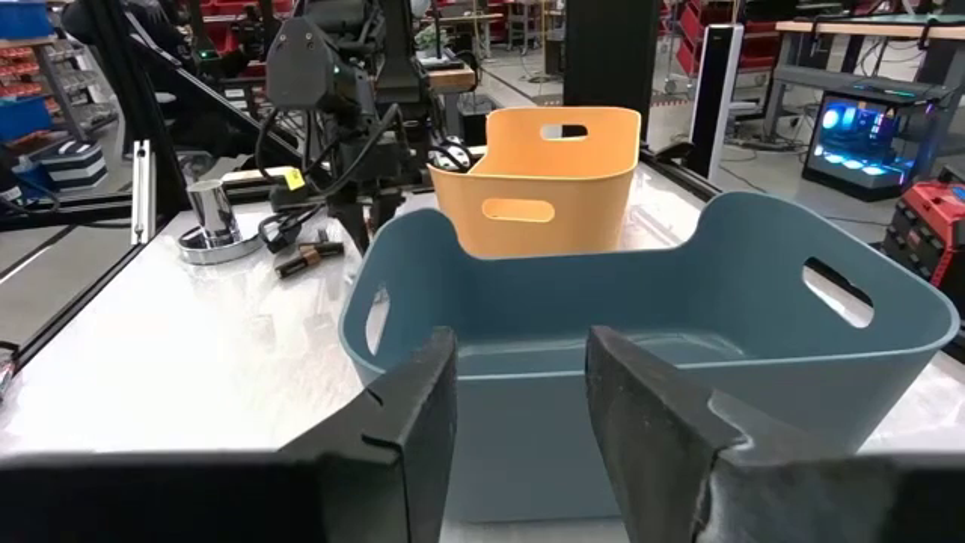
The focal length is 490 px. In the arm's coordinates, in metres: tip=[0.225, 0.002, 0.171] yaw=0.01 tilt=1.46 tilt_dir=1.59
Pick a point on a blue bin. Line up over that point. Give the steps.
Blue bin: at (712, 302)
Going straight down, the gripper lands: below the picture
Offset right in the picture ≈ 0.148 m
Offset up in the picture ≈ 0.224 m
Picture right, in the arm's axes = (cos(yaw), sin(yaw)) = (cos(0.01), sin(0.01)) = (1.000, 0.010)
Picture up, in the arm's axes = (-sin(yaw), cos(yaw)) = (-0.010, 1.000)
Move = offset right · picture right + offset up · picture up = 0.148 · (1.000, 0.010) + 0.224 · (-0.010, 1.000) = (0.146, 0.225) m
New position = tip + move = (0.225, 0.002) + (0.146, 0.225) = (0.371, 0.227) m
Length of the move = √(0.146² + 0.225²) = 0.268 m
Lined up before the move (within 0.02 m)? 0.268 ≥ 0.02, so no
